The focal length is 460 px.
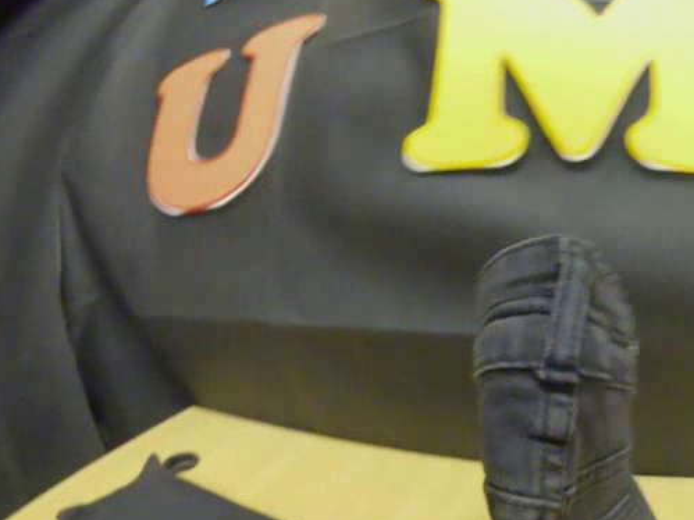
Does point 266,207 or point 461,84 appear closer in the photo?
point 461,84

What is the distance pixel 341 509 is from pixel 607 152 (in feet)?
1.542

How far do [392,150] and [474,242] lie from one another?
140 millimetres

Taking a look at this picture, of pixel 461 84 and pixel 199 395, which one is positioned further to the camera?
pixel 199 395

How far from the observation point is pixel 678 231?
0.297 meters

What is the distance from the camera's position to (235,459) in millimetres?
541

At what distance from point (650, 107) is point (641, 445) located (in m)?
0.381

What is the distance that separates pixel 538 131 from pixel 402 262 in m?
0.192

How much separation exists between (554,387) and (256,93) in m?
0.532

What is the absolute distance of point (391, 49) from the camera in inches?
17.72

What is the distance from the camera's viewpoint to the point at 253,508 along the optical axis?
1.401ft

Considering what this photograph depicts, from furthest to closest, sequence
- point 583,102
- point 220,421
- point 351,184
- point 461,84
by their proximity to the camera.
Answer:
point 220,421 → point 351,184 → point 461,84 → point 583,102

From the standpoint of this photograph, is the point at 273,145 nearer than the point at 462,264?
No

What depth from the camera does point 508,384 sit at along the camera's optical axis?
0.120m

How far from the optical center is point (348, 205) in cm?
47.2

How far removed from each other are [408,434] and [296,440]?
0.558 ft

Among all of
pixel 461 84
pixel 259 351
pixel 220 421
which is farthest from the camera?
pixel 220 421

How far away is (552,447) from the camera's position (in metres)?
0.105

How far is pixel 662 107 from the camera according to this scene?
0.305 m

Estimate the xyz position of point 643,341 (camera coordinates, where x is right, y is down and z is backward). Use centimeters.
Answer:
(25.3, 7.4, -31.9)

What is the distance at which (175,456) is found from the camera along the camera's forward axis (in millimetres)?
568

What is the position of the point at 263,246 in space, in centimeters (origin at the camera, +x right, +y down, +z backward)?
(-9.8, -2.0, -51.7)

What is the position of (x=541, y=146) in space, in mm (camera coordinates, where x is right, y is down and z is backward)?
(163, -123, -370)
